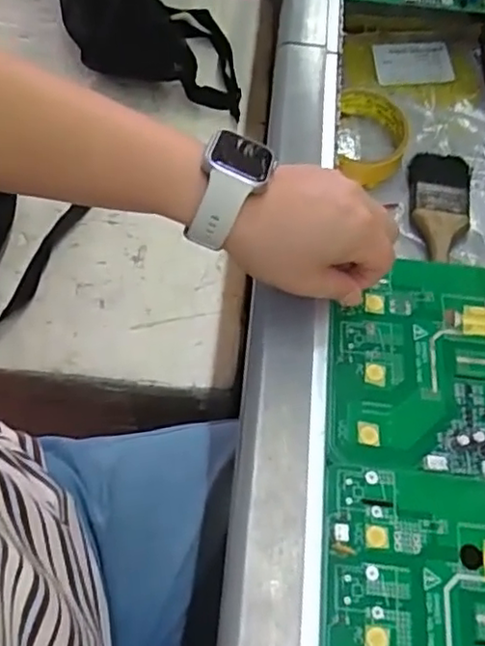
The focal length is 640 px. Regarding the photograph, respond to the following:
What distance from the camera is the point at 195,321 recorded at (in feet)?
2.114

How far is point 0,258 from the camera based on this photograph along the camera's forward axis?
2.133 feet

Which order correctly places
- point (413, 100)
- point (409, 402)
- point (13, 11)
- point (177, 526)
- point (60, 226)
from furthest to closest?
point (13, 11) → point (60, 226) → point (413, 100) → point (177, 526) → point (409, 402)

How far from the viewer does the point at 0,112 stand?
334mm

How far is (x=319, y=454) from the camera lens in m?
0.372

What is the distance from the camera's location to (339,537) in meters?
0.359

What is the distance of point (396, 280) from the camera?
426 millimetres

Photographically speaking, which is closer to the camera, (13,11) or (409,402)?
(409,402)

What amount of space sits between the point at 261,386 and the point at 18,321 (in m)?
0.346

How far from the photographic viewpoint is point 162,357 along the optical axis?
24.67 inches

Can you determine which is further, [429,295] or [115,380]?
[115,380]

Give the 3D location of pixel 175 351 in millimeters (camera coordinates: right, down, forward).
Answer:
(-67, 26, 630)

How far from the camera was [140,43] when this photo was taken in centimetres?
77.1

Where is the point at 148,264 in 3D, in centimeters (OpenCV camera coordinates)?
(-9.9, -6.3, 66.7)

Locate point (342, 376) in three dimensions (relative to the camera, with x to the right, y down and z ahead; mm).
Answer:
(61, 31, 395)

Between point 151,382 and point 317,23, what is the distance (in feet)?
1.184

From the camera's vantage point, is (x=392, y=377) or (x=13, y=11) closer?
(x=392, y=377)

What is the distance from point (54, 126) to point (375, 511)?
27.5 cm

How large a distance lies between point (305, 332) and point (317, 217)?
8.4cm

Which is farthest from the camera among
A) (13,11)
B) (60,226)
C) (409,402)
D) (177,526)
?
(13,11)

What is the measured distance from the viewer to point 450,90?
59.9cm

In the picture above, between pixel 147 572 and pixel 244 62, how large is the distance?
2.053 ft

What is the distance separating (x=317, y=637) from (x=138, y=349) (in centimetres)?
34.6
